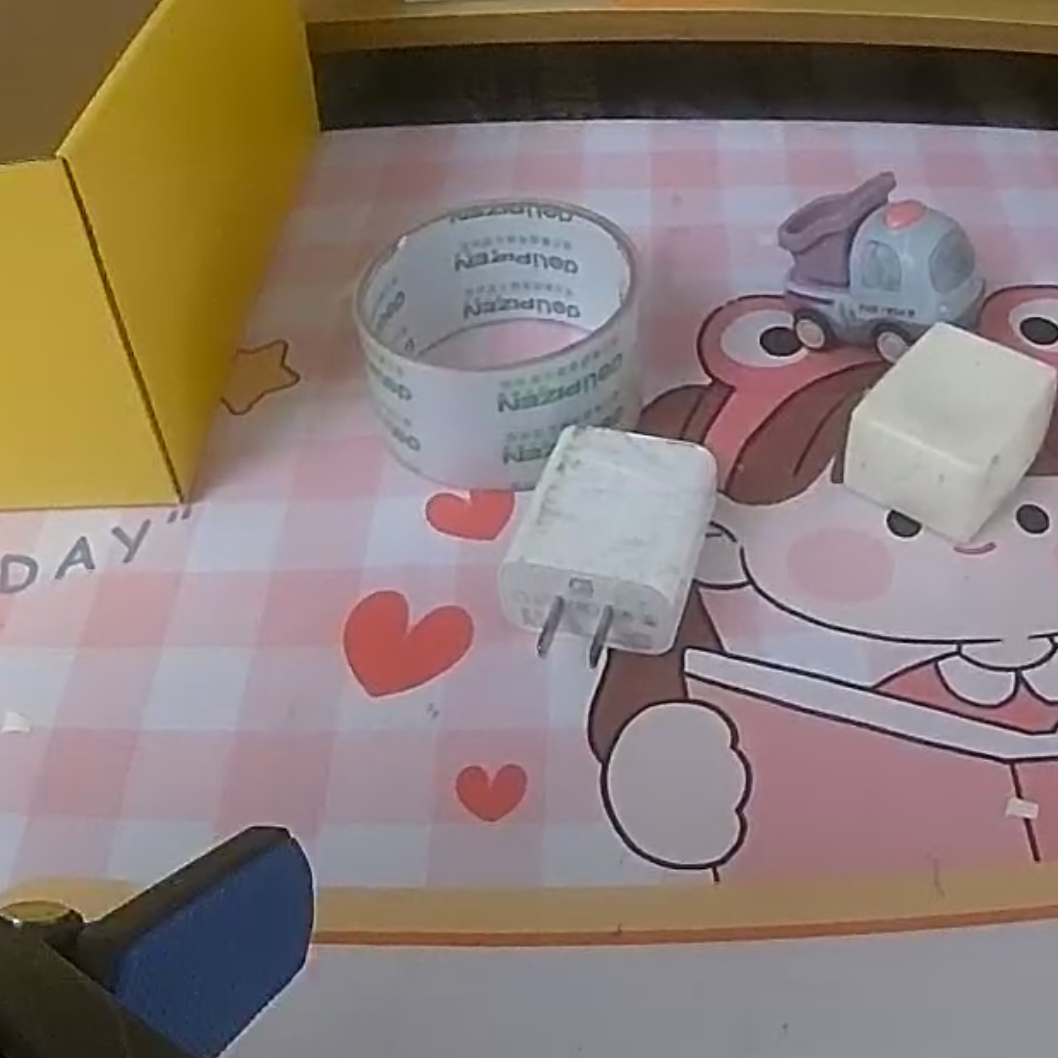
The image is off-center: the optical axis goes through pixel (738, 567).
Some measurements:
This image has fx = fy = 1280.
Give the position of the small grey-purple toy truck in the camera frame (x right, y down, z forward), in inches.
(1.9, -3.1, 14.6)
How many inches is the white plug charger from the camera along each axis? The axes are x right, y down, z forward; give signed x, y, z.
(-1.0, 0.1, 12.3)
